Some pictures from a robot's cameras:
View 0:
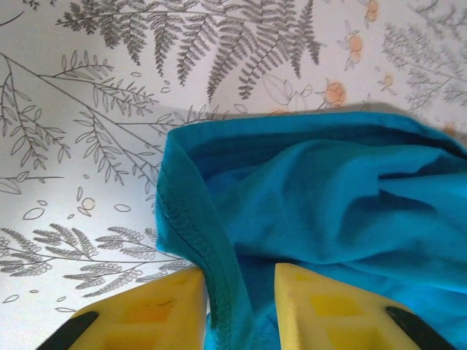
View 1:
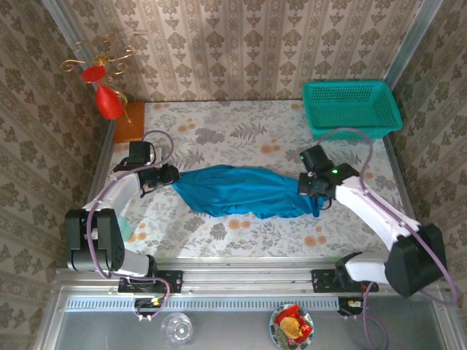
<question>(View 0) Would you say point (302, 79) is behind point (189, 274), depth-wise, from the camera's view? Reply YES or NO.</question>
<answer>YES.</answer>
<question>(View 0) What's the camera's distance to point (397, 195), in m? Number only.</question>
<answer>0.198</answer>
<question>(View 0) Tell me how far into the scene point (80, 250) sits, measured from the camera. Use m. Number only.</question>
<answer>0.142</answer>
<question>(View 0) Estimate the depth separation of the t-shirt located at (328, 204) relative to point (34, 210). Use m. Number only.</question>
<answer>0.032</answer>
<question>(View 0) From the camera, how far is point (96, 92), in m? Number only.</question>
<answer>0.143</answer>
